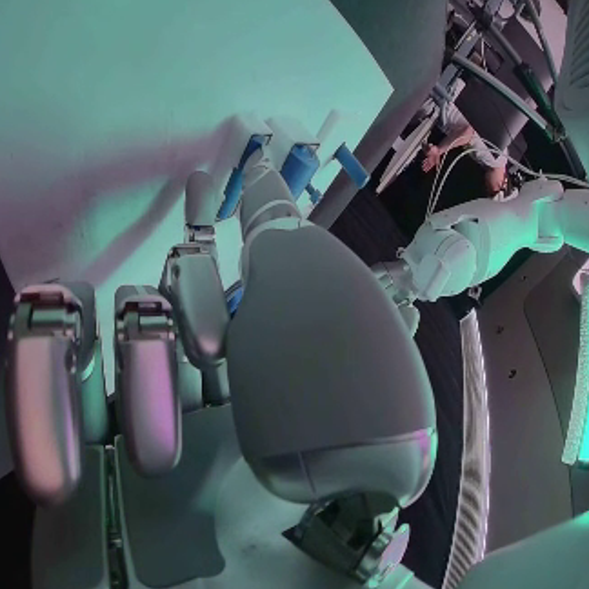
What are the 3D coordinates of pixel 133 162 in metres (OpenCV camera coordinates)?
(-0.063, -0.042, 0.077)

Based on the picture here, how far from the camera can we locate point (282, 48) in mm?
95

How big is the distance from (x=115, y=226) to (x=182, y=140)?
0.046m

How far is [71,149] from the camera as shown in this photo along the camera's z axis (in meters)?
0.051

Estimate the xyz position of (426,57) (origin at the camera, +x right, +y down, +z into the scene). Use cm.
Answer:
(23.6, -29.5, 30.1)

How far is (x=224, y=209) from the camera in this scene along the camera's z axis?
14.0cm

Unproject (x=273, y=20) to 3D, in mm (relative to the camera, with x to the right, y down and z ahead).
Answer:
(-4, -94, 79)

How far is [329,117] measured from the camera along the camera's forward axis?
188 millimetres

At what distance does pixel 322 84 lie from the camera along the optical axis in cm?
14.5

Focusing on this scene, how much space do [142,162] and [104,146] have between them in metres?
0.021

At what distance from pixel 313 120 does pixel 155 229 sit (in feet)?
0.445

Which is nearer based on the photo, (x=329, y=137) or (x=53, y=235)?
(x=53, y=235)

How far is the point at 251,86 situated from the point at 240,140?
0.023 meters

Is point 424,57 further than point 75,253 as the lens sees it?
Yes

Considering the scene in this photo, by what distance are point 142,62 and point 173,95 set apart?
19 mm

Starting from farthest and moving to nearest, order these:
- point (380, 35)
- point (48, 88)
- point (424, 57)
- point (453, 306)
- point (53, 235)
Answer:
point (453, 306), point (424, 57), point (380, 35), point (53, 235), point (48, 88)

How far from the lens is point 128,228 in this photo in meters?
0.099

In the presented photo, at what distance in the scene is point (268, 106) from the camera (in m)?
0.120

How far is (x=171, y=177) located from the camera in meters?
0.101

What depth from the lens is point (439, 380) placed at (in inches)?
69.61

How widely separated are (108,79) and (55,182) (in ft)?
0.115

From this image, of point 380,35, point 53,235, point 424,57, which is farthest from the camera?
point 424,57
